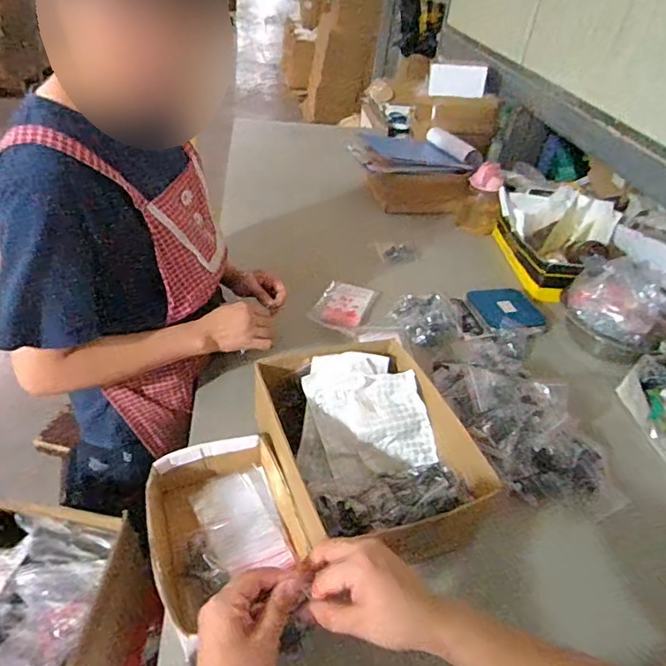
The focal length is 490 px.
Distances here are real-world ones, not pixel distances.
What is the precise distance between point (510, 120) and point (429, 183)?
640 mm

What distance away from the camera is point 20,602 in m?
0.714

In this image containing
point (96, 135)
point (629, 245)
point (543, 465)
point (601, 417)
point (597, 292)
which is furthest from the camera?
point (629, 245)

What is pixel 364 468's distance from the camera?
769 millimetres

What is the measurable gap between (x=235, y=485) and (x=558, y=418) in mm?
547

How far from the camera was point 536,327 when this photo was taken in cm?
115.0

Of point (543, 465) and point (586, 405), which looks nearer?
point (543, 465)

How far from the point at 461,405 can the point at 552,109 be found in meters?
1.265

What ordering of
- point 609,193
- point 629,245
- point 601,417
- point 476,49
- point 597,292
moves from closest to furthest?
point 601,417
point 597,292
point 629,245
point 609,193
point 476,49

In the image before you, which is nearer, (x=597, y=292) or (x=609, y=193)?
(x=597, y=292)

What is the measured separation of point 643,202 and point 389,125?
1366 millimetres

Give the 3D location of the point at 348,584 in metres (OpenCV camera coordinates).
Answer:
(0.012, 0.206, 0.410)

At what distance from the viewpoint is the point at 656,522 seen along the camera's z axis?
2.674 ft

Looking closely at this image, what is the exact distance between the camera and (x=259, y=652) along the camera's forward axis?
367 mm

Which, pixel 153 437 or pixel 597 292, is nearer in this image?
pixel 153 437

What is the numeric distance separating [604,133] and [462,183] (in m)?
0.406

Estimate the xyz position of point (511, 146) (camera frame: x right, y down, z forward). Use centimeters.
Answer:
(69.7, -72.9, 193.7)

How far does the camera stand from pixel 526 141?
1870 millimetres

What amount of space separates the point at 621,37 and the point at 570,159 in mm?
471

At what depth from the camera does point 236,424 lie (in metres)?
0.831

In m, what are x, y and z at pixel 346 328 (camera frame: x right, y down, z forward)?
(0.029, -0.011, 1.069)

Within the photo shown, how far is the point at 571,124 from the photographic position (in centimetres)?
158.3

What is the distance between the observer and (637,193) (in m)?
1.364
